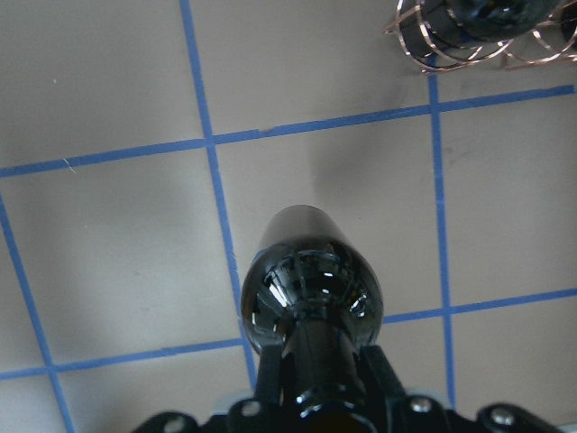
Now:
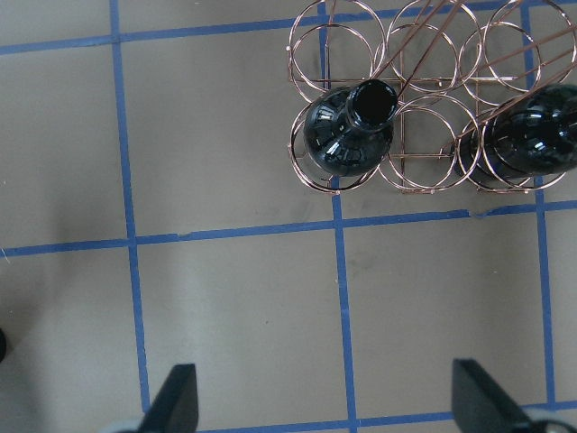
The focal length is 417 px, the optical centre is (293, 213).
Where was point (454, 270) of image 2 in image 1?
[555, 151]
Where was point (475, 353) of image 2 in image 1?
[570, 235]
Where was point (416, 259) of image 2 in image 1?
[517, 142]
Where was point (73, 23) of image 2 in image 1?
out of view
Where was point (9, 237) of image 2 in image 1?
[72, 145]
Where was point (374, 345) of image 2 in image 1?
[469, 234]
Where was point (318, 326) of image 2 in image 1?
[413, 218]
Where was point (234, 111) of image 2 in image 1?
out of view
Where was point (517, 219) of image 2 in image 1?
out of view
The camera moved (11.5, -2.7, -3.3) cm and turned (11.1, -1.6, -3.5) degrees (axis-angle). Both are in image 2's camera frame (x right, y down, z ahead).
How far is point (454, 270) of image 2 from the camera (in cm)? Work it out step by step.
Match in image 1: (555, 151)
Lens distortion: small
Corrected for the turn = (555, 151) rotated by (-11.1, 1.6, 3.5) degrees = (571, 248)
Shift in x = 571 - 454 = 117 px
Pixels from centre = 571 - 293 = 278 px
Depth = (focal length · move right - pixels from centre · move ahead) / shift = (417 · 11.5 - 278 · (-3.3)) / 117 = (4795.5 - (-917.4)) / 117 = 5712.9 / 117 = 48.8 cm
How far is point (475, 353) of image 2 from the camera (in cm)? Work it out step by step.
Match in image 1: (570, 235)
Lens distortion: small
Corrected for the turn = (570, 235) rotated by (-11.1, 1.6, 3.5) degrees = (593, 338)
Shift in x = 593 - 475 = 118 px
Pixels from centre = 593 - 293 = 300 px
Depth = (focal length · move right - pixels from centre · move ahead) / shift = (417 · 11.5 - 300 · (-3.3)) / 118 = (4795.5 - (-990)) / 118 = 5785.5 / 118 = 49.0 cm
